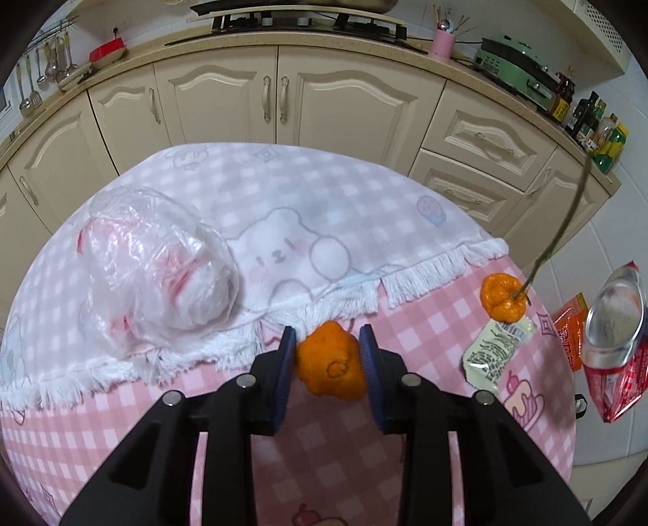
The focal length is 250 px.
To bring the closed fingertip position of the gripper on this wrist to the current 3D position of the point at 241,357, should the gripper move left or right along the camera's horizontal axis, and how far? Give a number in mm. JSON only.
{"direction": "left", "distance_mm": 43}

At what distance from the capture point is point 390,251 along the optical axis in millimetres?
164

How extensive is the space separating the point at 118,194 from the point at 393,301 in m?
0.187

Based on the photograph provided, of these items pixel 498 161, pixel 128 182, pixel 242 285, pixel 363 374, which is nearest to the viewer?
pixel 363 374

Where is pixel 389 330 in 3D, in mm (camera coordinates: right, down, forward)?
(36, 34, 137)

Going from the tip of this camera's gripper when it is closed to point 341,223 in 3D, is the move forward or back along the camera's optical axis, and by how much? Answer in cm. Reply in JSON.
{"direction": "forward", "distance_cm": 4.1}

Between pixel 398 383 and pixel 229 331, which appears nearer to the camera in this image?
pixel 398 383

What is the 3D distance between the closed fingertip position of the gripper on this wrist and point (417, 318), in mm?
57

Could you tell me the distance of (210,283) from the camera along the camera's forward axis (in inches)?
4.37

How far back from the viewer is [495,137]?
0.493 m

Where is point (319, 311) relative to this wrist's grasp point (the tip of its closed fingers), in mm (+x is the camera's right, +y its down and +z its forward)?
(-4, -12, 5)

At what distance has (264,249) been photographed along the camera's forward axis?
0.153 metres

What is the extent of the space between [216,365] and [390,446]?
0.331 feet

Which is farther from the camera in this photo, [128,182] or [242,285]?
[128,182]

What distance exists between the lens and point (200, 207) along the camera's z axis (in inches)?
6.53

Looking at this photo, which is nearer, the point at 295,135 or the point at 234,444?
the point at 234,444

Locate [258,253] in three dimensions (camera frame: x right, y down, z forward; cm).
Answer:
(-4.2, -1.0, 15.1)

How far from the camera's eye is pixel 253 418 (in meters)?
0.065

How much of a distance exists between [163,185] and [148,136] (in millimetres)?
789

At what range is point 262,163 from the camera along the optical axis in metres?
0.199

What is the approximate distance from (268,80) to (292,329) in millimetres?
640

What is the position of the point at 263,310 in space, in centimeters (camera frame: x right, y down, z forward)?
(-3.4, 2.2, 13.3)

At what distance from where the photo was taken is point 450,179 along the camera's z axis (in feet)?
2.156

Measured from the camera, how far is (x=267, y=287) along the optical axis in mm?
140

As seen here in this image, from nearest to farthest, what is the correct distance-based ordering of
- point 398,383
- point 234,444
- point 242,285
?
point 234,444 < point 398,383 < point 242,285

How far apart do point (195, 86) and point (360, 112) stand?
0.478m

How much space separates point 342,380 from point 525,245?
1.090m
